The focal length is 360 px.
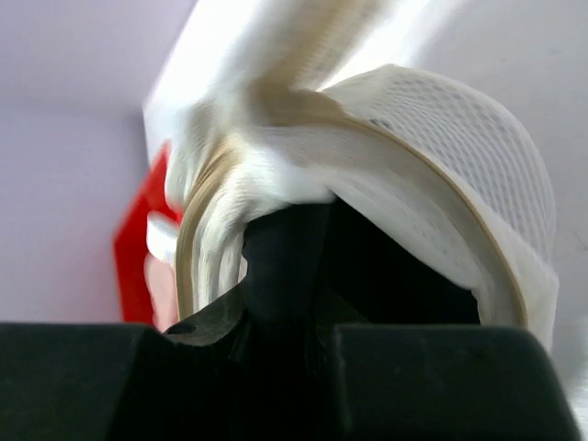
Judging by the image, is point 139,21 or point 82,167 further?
point 82,167

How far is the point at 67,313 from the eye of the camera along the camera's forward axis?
0.67 m

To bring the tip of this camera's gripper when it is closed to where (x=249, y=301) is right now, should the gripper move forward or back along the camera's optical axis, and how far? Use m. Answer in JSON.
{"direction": "back", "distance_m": 0.056}

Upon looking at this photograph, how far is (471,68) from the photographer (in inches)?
7.96

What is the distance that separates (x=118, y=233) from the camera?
2.232 feet

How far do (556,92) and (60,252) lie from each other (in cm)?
78.6

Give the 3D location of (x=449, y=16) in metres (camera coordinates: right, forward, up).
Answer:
(0.087, 0.211, 0.119)

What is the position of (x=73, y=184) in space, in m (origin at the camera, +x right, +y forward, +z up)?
(-0.459, 0.723, 0.069)

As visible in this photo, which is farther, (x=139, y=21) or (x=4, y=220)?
(x=4, y=220)

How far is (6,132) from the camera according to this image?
67.8 centimetres

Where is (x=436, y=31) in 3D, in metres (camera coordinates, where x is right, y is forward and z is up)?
(0.082, 0.218, 0.114)

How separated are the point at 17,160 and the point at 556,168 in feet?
2.75

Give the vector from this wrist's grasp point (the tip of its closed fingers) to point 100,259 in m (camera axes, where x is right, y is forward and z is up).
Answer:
(-0.398, 0.572, -0.064)

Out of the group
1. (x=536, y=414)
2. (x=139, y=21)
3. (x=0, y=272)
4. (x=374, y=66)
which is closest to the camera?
(x=536, y=414)

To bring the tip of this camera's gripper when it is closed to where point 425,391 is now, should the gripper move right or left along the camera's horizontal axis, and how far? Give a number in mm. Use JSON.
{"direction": "right", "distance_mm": 16}

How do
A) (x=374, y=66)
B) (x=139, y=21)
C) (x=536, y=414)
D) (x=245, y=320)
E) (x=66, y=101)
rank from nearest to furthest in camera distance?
(x=536, y=414) < (x=245, y=320) < (x=374, y=66) < (x=139, y=21) < (x=66, y=101)

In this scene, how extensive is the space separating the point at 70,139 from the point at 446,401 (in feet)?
2.88

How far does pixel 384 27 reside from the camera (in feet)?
0.82

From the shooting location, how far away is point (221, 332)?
72 mm

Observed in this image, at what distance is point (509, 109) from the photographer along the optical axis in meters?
0.19

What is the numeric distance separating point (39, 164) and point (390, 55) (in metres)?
0.73

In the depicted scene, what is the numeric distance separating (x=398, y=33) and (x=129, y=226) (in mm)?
563

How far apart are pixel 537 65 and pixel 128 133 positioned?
819mm

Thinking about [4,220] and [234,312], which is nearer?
[234,312]

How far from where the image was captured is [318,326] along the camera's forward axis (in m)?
0.08

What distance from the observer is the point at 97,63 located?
60.1cm

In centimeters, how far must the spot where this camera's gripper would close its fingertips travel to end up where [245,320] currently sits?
6.8
